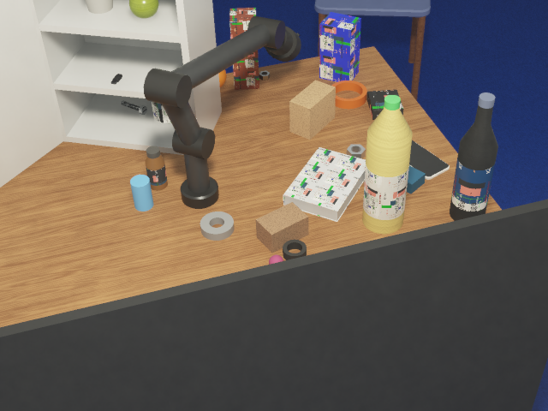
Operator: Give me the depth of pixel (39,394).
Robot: About 1.33 m.
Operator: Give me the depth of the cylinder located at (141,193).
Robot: About 1.75 m.
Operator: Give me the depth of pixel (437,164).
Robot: About 1.87 m.
